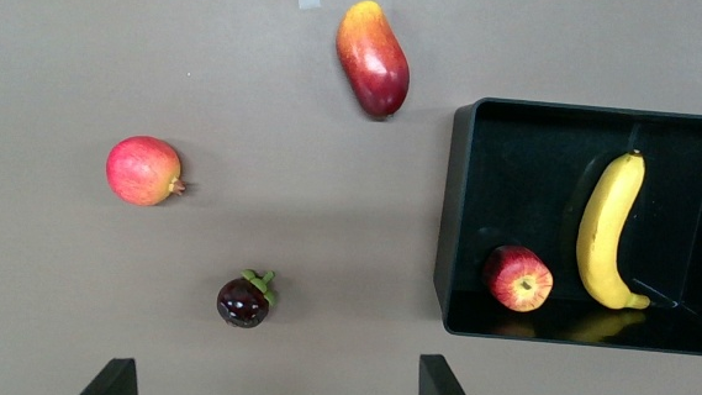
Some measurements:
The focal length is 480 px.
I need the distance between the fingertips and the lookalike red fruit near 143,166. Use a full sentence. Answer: The distance separating the lookalike red fruit near 143,166 from the fingertips is 38.7cm.
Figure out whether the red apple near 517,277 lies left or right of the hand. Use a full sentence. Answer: With the gripper as reference, the red apple near 517,277 sits to the right.
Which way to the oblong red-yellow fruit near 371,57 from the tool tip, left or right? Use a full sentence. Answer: To center on the oblong red-yellow fruit near 371,57, the arm must translate right.
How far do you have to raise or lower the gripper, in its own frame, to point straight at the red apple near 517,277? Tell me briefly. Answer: Shift 6.7cm down.
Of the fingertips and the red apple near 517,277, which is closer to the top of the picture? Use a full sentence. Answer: The red apple near 517,277 is closer to the top edge than the fingertips.
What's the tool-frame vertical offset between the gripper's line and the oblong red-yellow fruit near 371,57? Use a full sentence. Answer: In gripper coordinates, the vertical delta from the gripper's pointing axis to the oblong red-yellow fruit near 371,57 is 16.5cm up.
